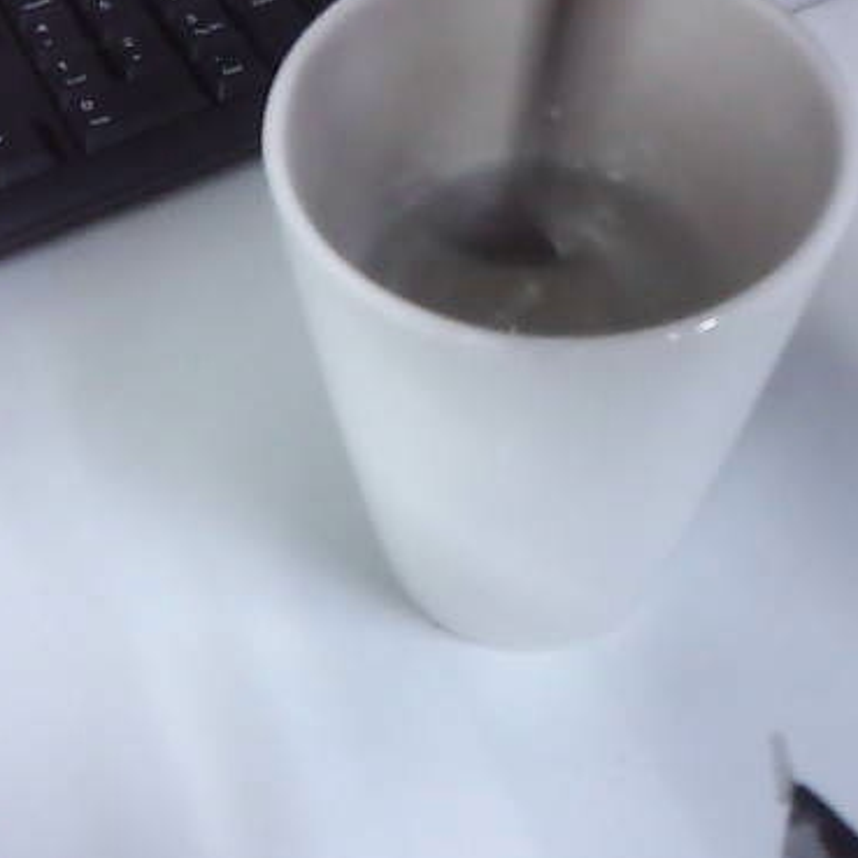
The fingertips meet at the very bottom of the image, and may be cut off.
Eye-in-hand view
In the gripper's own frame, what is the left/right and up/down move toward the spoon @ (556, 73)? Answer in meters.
Right by 0.021 meters and up by 0.044 meters
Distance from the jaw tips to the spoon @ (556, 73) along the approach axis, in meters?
0.115 meters
